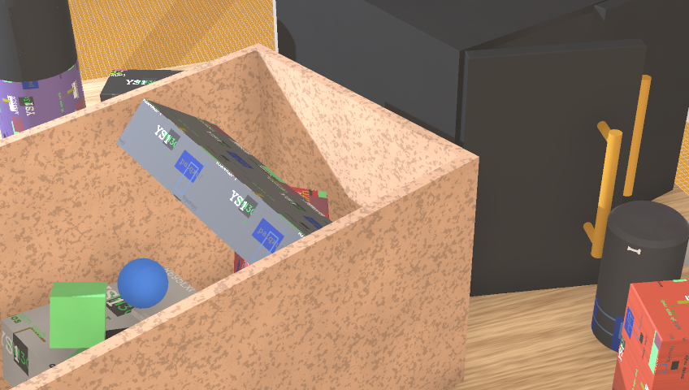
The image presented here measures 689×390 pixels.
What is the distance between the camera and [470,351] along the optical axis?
2.982ft

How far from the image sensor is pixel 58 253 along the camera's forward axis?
0.85 meters

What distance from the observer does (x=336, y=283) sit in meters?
0.71

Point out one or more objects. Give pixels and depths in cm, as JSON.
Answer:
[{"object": "can", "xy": [635, 257], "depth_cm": 84.3}, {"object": "ball", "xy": [142, 283], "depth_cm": 81.5}]

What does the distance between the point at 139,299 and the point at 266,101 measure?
218 mm

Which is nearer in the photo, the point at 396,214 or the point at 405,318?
the point at 396,214

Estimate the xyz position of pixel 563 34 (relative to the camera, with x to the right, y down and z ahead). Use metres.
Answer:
(0.243, -0.178, 1.163)

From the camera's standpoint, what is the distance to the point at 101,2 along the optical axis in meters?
3.47

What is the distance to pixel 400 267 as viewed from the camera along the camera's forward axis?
74.8cm

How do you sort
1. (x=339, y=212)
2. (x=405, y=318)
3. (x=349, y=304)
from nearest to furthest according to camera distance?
(x=349, y=304), (x=405, y=318), (x=339, y=212)

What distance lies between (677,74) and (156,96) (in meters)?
0.50

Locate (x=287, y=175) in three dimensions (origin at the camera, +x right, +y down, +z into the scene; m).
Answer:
(-0.052, -0.018, 0.950)

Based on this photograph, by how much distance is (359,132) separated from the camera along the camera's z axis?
0.84m

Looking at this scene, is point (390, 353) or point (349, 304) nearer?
point (349, 304)

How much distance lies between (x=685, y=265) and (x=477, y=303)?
0.21 meters

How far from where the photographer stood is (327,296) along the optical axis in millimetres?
704

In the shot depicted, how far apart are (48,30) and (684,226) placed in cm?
60.1

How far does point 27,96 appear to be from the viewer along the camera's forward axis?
1014mm
